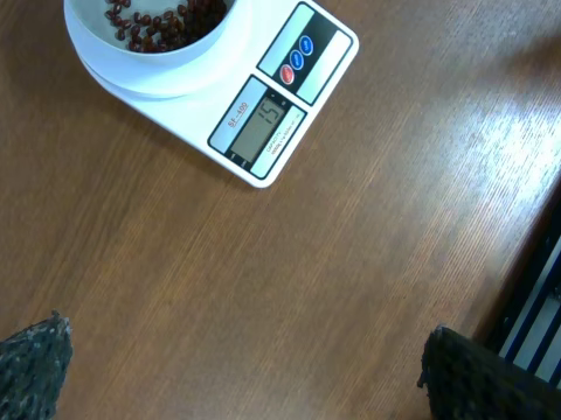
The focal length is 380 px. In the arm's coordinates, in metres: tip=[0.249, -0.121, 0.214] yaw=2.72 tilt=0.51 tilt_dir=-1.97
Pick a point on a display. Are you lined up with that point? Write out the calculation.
Display: at (269, 112)
Where the gripper would land: (254, 266)
Error right in the picture ~ 0.011 m
Error up in the picture ~ 0.125 m
Picture right, in the arm's axes = (cos(yaw), sin(yaw)) = (cos(2.72), sin(2.72)) = (-0.912, 0.409)
Picture up, in the arm's axes = (-sin(yaw), cos(yaw)) = (-0.409, -0.912)
Move = error right * picture right + error up * picture up = 0.011 * (-0.912, 0.409) + 0.125 * (-0.409, -0.912) = (-0.061, -0.110) m
New position = tip + move = (0.249, -0.121) + (-0.061, -0.110) = (0.188, -0.231) m
Length of the move = sqrt((-0.061)**2 + (-0.110)**2) = 0.126 m
Lined up (within 0.02 m)? 0.126 >= 0.02, so no
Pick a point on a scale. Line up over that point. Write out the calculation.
Scale: at (235, 98)
Where the gripper would land: (254, 266)
Error right in the picture ~ -0.017 m
Error up in the picture ~ 0.135 m
Picture right, in the arm's axes = (cos(yaw), sin(yaw)) = (cos(2.72), sin(2.72)) = (-0.912, 0.409)
Picture up, in the arm's axes = (-sin(yaw), cos(yaw)) = (-0.409, -0.912)
Move = error right * picture right + error up * picture up = -0.017 * (-0.912, 0.409) + 0.135 * (-0.409, -0.912) = (-0.040, -0.130) m
New position = tip + move = (0.249, -0.121) + (-0.040, -0.130) = (0.209, -0.251) m
Length of the move = sqrt((-0.040)**2 + (-0.130)**2) = 0.136 m
Already lined up (within 0.02 m)? 0.136 >= 0.02, so no
